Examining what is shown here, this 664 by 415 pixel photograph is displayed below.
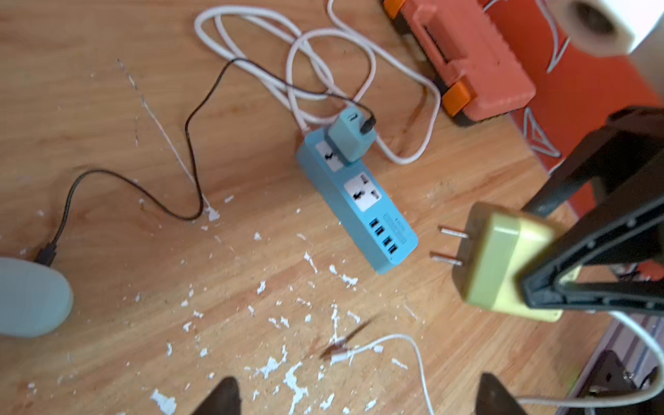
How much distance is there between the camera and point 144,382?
26.2 centimetres

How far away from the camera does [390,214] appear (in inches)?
14.60

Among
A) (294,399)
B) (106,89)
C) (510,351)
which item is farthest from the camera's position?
(510,351)

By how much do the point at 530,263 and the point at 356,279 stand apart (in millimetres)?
216

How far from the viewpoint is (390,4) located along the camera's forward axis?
0.558 meters

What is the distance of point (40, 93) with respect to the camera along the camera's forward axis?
1.021 feet

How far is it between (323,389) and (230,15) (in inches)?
15.98

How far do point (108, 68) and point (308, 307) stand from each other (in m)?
0.284

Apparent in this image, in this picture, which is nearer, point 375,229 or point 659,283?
point 659,283

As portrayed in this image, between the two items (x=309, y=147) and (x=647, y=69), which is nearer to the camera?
(x=647, y=69)

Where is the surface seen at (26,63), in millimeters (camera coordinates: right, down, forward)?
(-263, -117, 316)

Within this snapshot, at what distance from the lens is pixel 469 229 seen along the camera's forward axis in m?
0.176

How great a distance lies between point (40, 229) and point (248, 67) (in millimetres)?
237

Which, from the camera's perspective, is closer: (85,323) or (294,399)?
(85,323)

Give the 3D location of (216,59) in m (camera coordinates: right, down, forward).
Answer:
(-0.128, -0.157, 0.399)

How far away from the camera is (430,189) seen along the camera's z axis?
45.4 cm

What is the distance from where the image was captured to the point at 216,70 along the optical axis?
0.393 meters

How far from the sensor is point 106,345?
0.262m

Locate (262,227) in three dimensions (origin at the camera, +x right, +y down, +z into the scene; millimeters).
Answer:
(-65, 17, 342)

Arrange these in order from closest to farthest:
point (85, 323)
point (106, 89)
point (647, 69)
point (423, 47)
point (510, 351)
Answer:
point (647, 69)
point (85, 323)
point (106, 89)
point (510, 351)
point (423, 47)

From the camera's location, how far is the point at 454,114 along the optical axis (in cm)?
51.8

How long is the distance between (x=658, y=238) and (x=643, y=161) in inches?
1.51

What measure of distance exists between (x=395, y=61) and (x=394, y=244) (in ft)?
0.977
